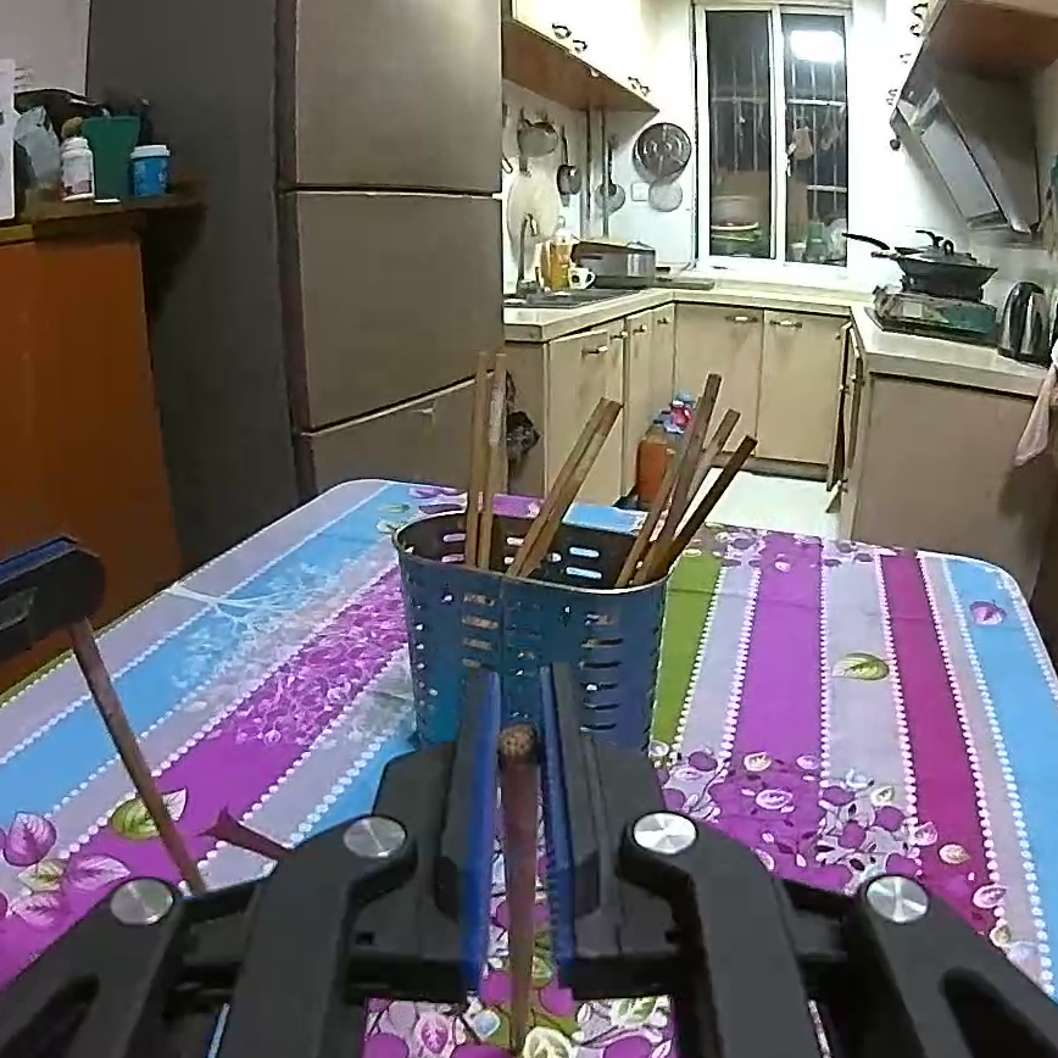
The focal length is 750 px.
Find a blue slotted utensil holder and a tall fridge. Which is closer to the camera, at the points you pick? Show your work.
Blue slotted utensil holder: at (465, 617), depth ≈ 38.5 cm
Tall fridge: at (302, 17), depth ≈ 83.0 cm
Depths: 38.5 < 83.0
Answer: blue slotted utensil holder
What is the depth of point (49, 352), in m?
0.862
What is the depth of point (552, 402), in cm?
196.8
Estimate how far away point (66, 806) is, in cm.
37.6
